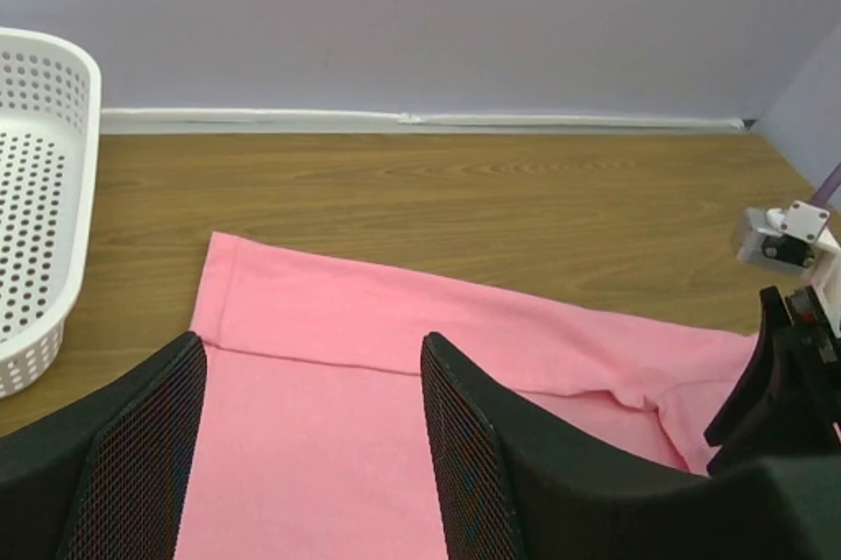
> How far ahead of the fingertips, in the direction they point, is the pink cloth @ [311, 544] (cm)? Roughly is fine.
around 4 centimetres
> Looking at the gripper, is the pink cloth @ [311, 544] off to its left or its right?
left
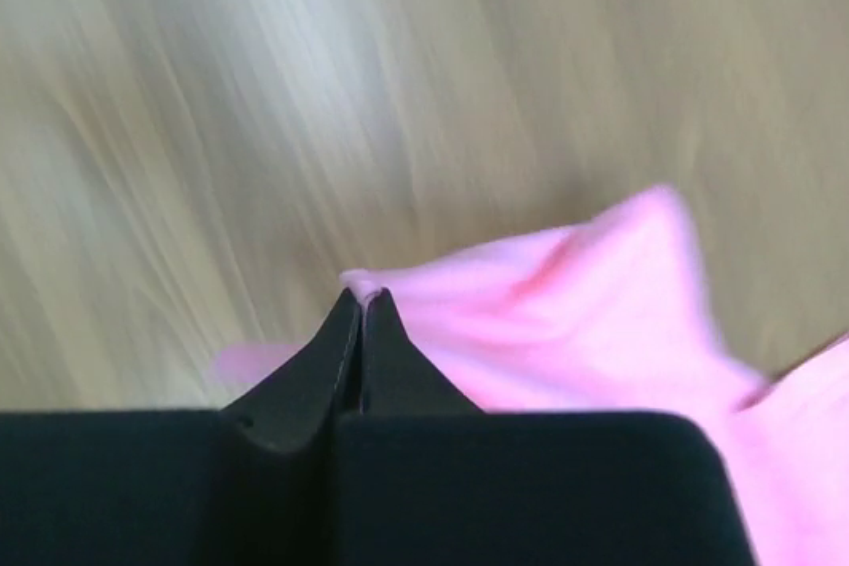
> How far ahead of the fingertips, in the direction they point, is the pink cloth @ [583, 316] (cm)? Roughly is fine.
around 8 centimetres
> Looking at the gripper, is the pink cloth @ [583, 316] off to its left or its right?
right
